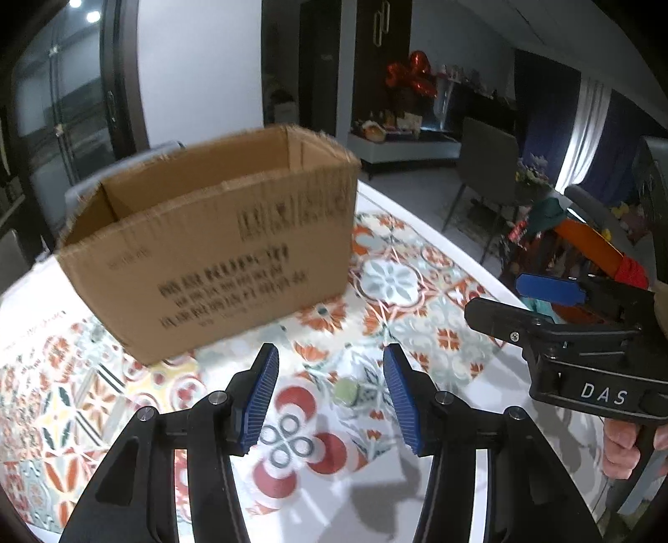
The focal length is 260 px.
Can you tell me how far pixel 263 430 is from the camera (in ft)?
0.579

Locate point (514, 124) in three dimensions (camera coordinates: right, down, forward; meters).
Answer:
(2.999, -2.602, 2.765)

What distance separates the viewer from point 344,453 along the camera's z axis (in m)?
0.167

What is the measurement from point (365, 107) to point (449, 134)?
4.165ft

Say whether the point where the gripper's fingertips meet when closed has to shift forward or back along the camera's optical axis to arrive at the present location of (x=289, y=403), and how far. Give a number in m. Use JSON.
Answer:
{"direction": "forward", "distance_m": 0.065}

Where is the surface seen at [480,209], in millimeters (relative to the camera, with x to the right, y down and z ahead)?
(1193, -597, 1732)

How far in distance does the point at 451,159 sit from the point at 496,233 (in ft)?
5.038

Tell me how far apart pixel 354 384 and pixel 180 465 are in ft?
0.546

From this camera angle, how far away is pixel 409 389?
3.32 inches

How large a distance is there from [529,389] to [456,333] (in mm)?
111

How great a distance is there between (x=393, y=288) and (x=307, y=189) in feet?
0.554

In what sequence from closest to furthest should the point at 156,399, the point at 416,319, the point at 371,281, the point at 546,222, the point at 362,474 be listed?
the point at 362,474 < the point at 156,399 < the point at 416,319 < the point at 371,281 < the point at 546,222

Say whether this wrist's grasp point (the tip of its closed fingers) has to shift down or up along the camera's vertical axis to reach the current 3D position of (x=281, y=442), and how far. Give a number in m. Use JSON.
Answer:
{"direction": "down", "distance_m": 0.090}

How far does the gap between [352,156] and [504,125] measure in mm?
4579

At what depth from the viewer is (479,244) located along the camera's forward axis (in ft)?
5.233

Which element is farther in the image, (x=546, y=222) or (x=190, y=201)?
(x=546, y=222)

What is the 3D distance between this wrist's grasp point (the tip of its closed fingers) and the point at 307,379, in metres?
0.096

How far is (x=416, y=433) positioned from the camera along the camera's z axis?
6.7cm

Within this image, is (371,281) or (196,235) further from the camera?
(371,281)

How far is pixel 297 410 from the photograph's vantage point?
0.627 ft

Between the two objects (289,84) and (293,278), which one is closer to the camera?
(293,278)

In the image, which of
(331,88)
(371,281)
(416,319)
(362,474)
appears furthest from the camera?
(331,88)

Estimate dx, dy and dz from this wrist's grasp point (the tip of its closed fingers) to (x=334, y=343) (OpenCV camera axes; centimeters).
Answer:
(0.4, 2.2, 10.8)

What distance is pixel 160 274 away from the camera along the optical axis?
0.148 meters

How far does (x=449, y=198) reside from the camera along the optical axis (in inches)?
82.87

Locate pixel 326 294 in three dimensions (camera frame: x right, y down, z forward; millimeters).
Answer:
(-5, 10, 261)

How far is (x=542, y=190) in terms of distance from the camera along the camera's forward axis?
153.8cm
